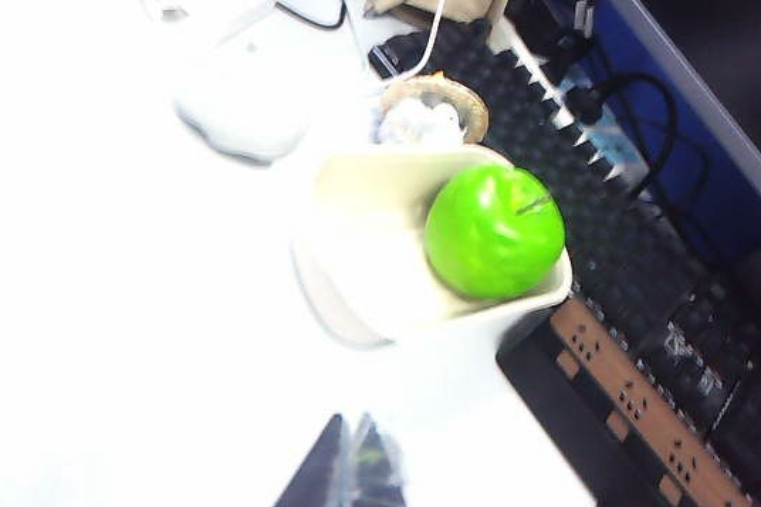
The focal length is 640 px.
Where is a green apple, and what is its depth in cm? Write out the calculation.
Position in the image: (494, 233)
Opposite edges: (425, 231), (564, 231)
Apparent size = 564 - 425 = 139 px
Actual size ~ 8.3 cm
Depth = focal length * actual size / apparent size = 640 * 8.3 / 139 = 38.2 cm
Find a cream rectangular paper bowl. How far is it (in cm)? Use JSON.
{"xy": [375, 291], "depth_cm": 36.7}
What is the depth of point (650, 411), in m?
0.394
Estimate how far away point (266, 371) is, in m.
0.302
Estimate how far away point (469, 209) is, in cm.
37.1
